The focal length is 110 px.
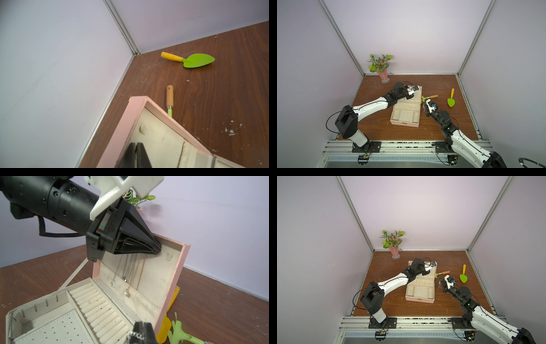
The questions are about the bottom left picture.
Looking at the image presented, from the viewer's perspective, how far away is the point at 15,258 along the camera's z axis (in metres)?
0.544

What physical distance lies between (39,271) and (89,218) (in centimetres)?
51.7

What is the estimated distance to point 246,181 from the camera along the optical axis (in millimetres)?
370

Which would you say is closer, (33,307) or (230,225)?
(33,307)

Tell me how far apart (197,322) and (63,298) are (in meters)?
0.381

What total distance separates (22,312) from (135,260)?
0.886 feet

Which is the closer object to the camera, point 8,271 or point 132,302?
point 132,302

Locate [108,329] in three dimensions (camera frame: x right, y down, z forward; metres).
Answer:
(-0.052, 0.132, 0.224)

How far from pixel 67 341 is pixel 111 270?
16.8 cm

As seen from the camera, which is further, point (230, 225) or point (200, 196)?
point (200, 196)

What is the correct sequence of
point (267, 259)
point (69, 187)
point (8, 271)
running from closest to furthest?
point (69, 187)
point (267, 259)
point (8, 271)

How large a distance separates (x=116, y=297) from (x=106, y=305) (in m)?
0.029

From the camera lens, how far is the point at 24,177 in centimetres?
13.5

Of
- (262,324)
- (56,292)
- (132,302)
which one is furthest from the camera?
(262,324)

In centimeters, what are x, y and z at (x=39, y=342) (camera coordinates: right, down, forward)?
(-16.5, 13.5, 19.6)

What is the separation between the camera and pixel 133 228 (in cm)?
16.3

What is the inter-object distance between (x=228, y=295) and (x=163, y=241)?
0.423 m

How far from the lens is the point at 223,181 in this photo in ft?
1.340

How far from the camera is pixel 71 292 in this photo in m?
0.303

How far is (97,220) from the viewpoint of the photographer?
141 mm

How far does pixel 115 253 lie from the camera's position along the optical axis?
0.192m

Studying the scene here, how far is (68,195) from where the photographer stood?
0.470 ft

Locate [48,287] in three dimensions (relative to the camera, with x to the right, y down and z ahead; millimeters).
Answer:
(-317, 97, 419)
